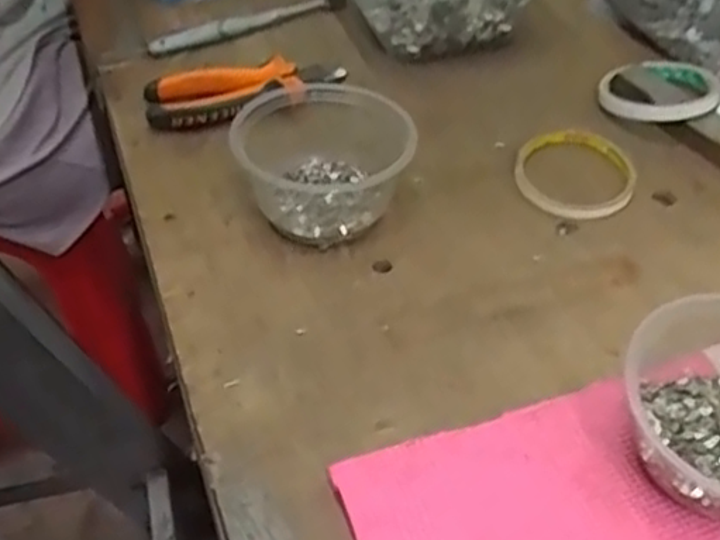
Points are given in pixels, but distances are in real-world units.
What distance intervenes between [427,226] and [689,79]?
0.894ft

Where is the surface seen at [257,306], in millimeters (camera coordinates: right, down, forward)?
(-62, 22, 519)

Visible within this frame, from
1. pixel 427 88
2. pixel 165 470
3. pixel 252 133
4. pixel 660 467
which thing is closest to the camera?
pixel 660 467

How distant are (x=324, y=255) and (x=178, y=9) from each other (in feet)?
1.077

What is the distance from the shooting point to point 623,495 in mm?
427

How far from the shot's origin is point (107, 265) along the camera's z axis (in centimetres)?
141.9

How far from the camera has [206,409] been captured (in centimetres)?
47.2

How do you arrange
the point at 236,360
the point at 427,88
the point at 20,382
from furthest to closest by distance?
the point at 20,382 → the point at 427,88 → the point at 236,360

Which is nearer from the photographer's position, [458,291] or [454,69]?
[458,291]

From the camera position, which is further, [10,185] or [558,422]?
[10,185]

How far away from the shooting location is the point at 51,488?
1.050 metres

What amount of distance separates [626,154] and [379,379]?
0.267 metres

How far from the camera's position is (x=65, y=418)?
0.885 metres

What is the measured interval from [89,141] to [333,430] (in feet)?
1.886

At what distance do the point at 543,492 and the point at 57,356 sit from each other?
22.55 inches

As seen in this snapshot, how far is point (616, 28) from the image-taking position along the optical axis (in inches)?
29.07

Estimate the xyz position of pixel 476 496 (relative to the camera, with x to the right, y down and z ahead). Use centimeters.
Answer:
(5.8, 11.2, 42.6)

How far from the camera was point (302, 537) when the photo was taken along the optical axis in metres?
0.427

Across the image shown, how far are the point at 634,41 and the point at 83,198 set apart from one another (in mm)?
601

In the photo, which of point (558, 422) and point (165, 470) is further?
point (165, 470)

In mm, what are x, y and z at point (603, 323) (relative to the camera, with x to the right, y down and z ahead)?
(145, 32, 514)

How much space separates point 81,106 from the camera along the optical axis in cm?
90.5

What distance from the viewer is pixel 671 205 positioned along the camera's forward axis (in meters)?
0.588
